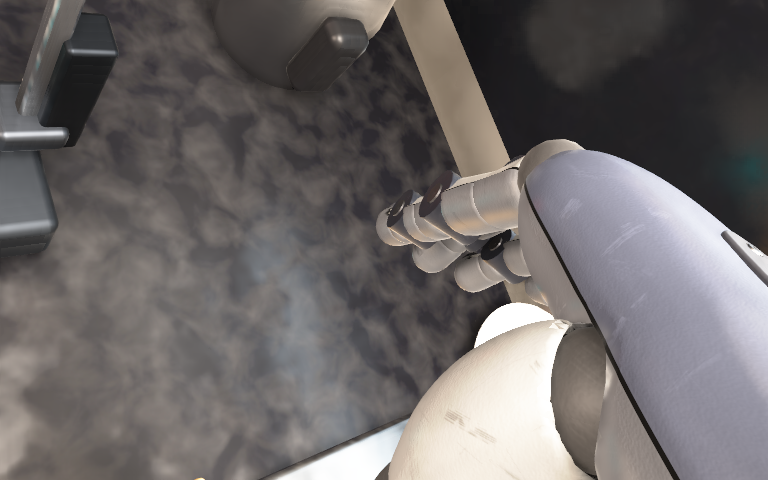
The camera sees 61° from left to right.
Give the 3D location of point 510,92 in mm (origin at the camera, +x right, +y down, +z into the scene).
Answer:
(206, -241, 1069)

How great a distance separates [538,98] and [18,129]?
0.738m

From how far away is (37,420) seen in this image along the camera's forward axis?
1.951 feet

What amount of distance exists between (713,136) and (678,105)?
6.2 cm

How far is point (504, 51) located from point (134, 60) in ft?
1.888

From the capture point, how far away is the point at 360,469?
0.749m

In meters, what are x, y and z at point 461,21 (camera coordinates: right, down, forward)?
(0.133, -0.375, 1.124)

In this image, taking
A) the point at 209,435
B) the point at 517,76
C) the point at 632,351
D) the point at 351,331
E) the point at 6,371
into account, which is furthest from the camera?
the point at 517,76

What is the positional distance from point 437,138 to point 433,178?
81 mm

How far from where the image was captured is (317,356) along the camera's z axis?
787 mm

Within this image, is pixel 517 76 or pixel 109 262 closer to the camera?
pixel 109 262

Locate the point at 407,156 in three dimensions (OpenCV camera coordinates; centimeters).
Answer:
(3.6, -12.8, 100.7)

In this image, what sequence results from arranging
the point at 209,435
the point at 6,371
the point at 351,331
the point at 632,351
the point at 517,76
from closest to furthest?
the point at 632,351
the point at 6,371
the point at 209,435
the point at 351,331
the point at 517,76

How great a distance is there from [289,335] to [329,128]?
0.317 metres

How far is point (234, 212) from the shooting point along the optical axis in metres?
0.793

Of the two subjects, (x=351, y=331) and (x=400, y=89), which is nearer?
(x=351, y=331)

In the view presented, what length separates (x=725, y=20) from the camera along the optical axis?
0.811 metres

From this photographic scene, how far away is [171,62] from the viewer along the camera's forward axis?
820mm

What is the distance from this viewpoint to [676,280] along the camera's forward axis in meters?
0.092

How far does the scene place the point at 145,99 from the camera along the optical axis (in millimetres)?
779

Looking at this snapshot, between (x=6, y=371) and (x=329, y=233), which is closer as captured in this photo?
(x=6, y=371)

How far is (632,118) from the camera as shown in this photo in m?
0.920

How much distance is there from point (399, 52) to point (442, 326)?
1.533 ft
